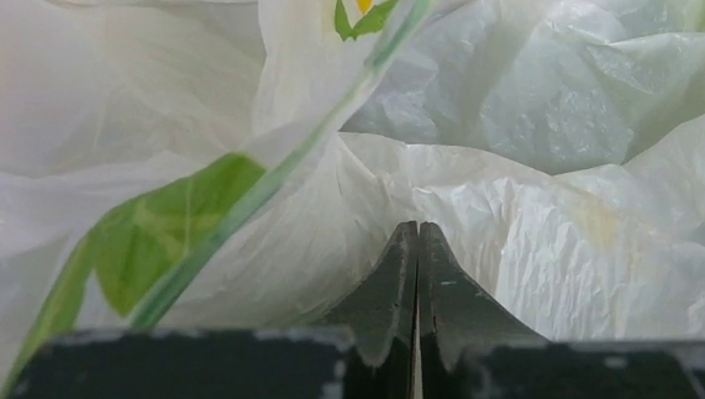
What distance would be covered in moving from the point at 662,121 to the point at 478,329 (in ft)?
0.440

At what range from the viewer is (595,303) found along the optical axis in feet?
0.468

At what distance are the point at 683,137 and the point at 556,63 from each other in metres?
0.048

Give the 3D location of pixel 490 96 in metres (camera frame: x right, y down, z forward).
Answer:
(0.046, -0.034, 0.174)

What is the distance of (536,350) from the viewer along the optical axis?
32 millimetres

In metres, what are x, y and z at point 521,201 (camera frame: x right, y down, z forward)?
(0.047, 0.001, 0.145)

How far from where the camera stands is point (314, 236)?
12.5cm

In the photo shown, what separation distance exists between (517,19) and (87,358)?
163 mm

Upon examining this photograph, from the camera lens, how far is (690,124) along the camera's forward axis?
0.160 m

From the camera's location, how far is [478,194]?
5.69 inches

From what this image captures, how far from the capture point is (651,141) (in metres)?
0.173

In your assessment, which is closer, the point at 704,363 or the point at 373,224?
the point at 704,363

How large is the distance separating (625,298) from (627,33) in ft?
0.284

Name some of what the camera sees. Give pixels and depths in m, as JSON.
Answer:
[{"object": "bag", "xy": [585, 119], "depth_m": 0.173}]

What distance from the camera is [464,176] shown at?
0.148 meters

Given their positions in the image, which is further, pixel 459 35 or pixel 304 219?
pixel 459 35

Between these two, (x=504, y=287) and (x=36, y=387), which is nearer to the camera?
(x=36, y=387)

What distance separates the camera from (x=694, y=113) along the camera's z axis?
0.545ft
